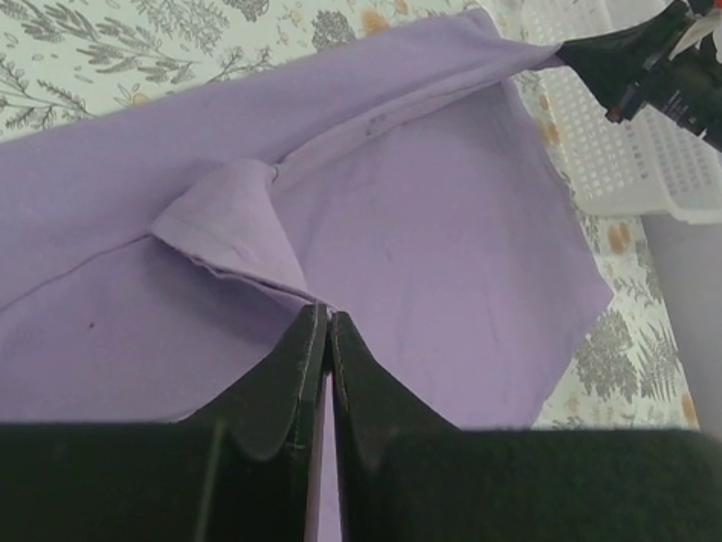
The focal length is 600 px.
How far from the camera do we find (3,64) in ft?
0.908

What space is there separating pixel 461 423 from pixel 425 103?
10.20 inches

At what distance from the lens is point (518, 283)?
56.4 cm

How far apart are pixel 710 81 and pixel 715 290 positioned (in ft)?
1.371

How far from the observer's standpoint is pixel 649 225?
87.0 cm

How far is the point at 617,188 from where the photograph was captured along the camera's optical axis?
66.1 cm

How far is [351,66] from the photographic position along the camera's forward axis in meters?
0.461

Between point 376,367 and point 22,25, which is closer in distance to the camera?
point 376,367

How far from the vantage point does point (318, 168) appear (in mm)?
410

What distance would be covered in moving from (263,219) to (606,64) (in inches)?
15.36

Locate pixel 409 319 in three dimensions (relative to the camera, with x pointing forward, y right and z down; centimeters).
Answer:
(44.2, 3.5, 3.5)

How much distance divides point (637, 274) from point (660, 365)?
0.384 ft

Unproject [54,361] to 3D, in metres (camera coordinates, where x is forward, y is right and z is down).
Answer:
(0.258, -0.136, 0.040)

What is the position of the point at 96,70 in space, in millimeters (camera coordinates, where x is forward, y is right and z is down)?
(312, -143, -108)

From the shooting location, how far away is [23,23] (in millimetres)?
288

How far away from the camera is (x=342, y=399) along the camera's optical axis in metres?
0.089

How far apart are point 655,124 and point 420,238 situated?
535mm

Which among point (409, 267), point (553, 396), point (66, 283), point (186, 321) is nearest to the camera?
point (66, 283)

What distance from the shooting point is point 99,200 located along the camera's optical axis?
290 mm

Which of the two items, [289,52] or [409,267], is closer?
[289,52]

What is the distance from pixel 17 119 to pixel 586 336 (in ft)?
1.829

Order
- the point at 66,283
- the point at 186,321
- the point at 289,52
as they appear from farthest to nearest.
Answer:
the point at 289,52 → the point at 186,321 → the point at 66,283

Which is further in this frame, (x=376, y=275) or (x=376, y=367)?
(x=376, y=275)
